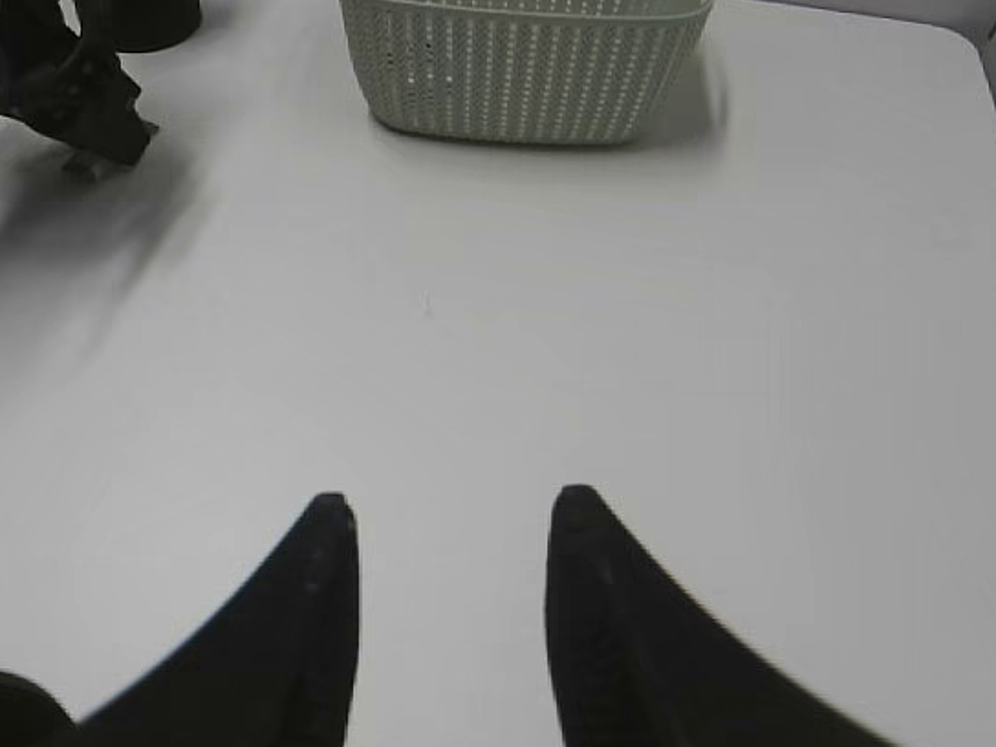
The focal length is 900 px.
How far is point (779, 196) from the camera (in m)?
0.52
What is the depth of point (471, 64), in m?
0.49
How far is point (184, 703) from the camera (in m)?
0.07
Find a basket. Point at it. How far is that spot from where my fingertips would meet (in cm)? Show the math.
Where the fingertips would meet: pixel (457, 563), depth ~ 12.1 cm
Basket: pixel (509, 55), depth ~ 48.2 cm
Ahead = object depth - fingertip depth = 48.2 - 12.1 = 36.1 cm
Right of the fingertips ~ 2.4 cm
Down from the fingertips ~ -19.6 cm
Total distance = sqrt(ahead**2 + right**2 + down**2) = sqrt(36.1**2 + 2.4**2 + (-19.6)**2) = 41.1 cm
